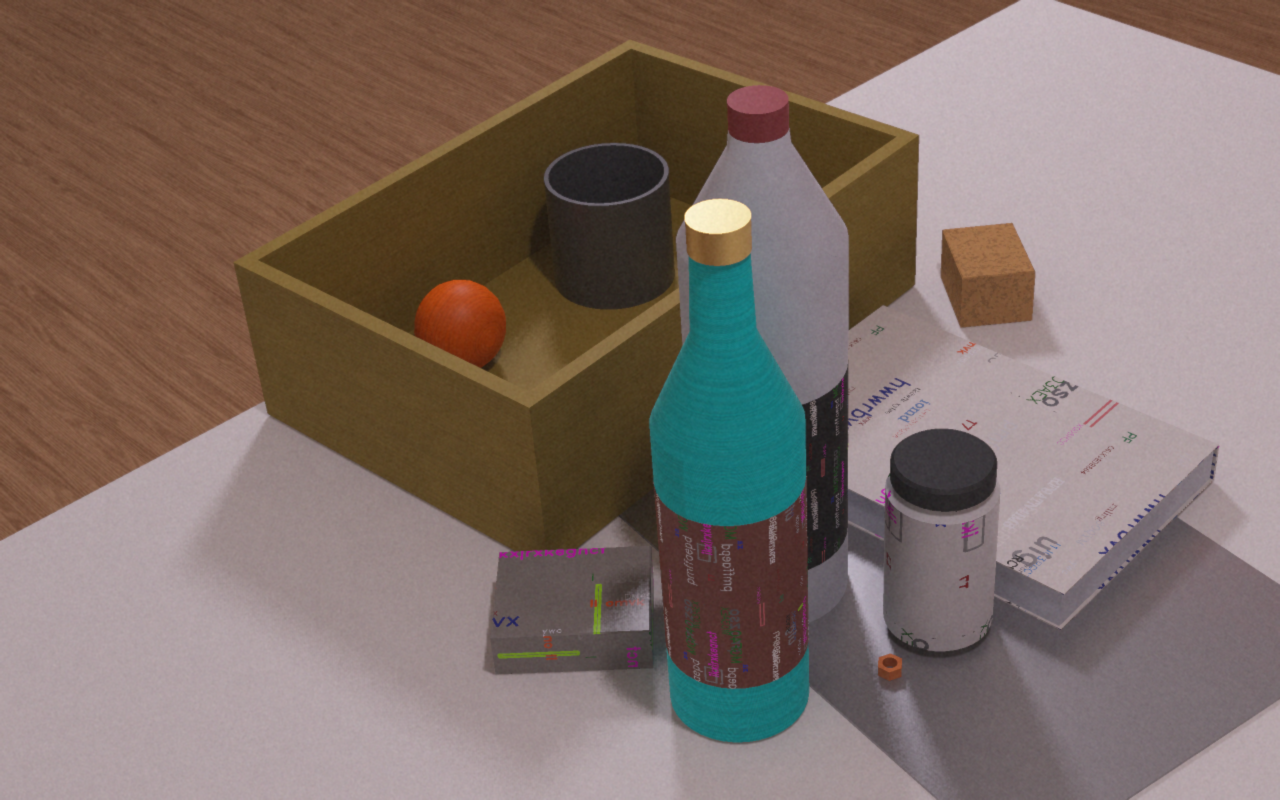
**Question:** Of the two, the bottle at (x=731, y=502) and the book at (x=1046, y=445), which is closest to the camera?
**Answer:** the bottle

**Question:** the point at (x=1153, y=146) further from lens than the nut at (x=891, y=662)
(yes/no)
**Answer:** yes

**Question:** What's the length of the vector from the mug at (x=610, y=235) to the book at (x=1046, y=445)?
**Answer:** 0.34 meters

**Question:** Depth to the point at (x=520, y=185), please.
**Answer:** 1.37 meters

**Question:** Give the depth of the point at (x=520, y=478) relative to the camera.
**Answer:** 1.10 meters

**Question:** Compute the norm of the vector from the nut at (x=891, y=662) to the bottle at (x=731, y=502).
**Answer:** 0.19 meters

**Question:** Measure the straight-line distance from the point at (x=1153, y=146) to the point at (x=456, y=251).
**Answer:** 0.56 meters

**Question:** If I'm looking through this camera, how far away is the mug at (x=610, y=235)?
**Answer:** 1.30 meters

